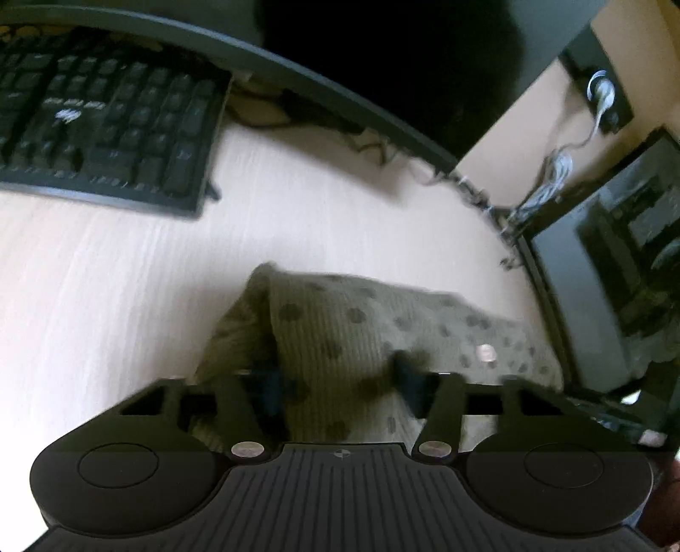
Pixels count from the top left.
Question: Is the keyboard at (106, 123) nearer the camera than the spot at pixel (216, 76) is?
Answer: yes

Question: please estimate depth for the spot at pixel (562, 359)
Answer: 41.8 centimetres

Question: Range to the spot at pixel (233, 194)?
Answer: 23.0 centimetres

